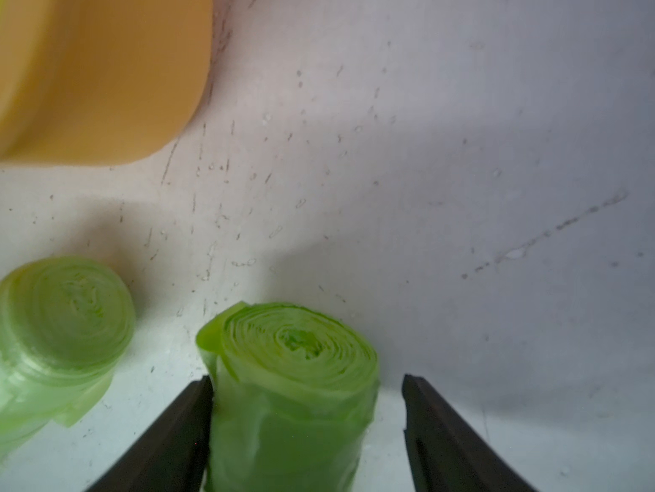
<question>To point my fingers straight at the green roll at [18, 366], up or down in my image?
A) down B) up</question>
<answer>B)</answer>
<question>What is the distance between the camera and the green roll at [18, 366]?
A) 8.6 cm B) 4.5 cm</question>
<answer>A)</answer>
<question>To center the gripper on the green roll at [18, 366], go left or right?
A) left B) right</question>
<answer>A)</answer>
